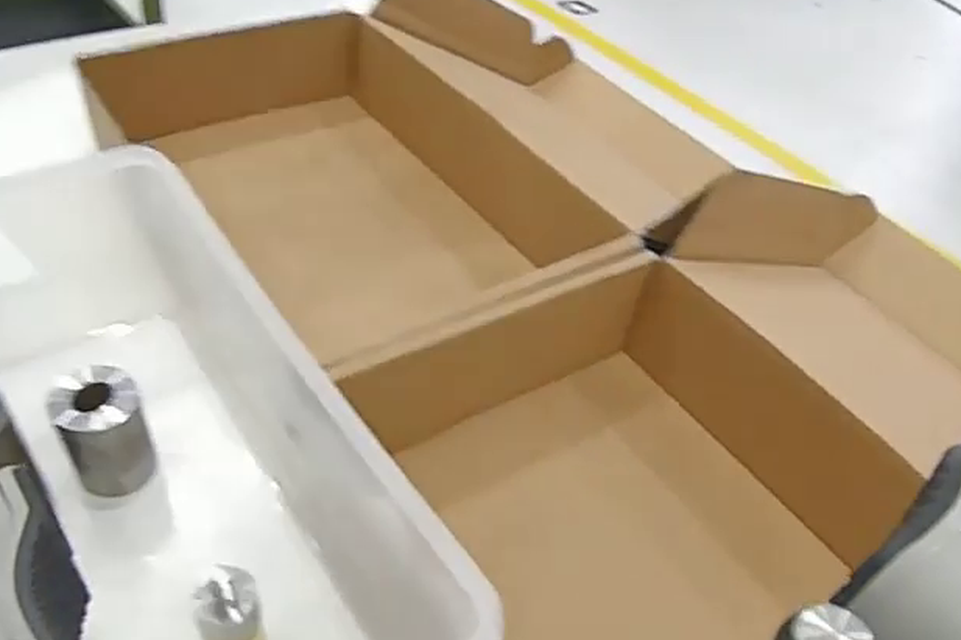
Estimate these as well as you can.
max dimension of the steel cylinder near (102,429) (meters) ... 0.057
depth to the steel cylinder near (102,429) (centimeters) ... 31.8
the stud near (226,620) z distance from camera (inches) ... 10.9
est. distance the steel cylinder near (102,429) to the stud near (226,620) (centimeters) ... 10.4
